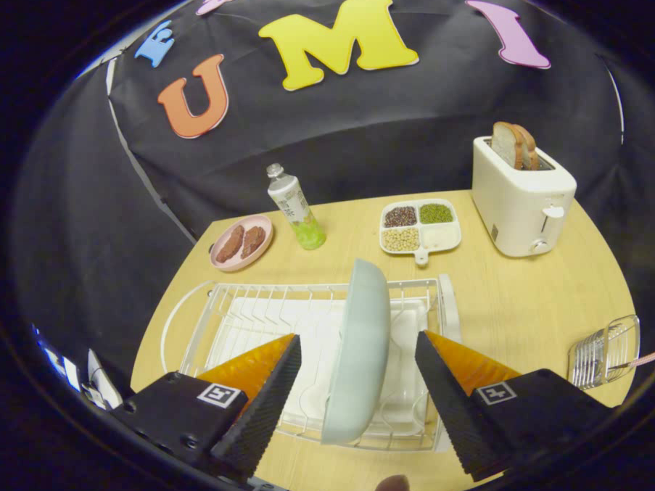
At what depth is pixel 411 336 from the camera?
298 mm

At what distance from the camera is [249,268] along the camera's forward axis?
1.766 feet

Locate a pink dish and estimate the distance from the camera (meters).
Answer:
(243, 241), 0.614 meters

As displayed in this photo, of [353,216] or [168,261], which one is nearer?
[353,216]

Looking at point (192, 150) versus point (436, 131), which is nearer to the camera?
point (436, 131)

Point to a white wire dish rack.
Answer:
(267, 319)

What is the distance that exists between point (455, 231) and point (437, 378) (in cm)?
40.1

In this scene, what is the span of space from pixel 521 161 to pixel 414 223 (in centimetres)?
27.1

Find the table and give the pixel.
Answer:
[528, 304]

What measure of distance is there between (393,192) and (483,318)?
0.474m

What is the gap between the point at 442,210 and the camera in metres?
0.470

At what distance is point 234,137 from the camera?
590 mm

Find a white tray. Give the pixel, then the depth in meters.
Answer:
(420,227), 0.453 meters

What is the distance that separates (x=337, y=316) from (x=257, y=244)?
1.033 ft

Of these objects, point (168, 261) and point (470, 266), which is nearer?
point (470, 266)

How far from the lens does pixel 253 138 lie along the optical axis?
587mm

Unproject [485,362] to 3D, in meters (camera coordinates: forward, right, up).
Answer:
(0.082, 0.076, -0.069)

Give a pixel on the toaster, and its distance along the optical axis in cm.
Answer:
[522,196], 24.1 cm

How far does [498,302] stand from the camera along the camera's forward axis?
28.8cm

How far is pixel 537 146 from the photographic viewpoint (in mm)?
374

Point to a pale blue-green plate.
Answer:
[360, 355]

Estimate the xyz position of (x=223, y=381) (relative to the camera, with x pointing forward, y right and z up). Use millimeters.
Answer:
(82, -52, -71)

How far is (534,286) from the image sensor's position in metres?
0.275
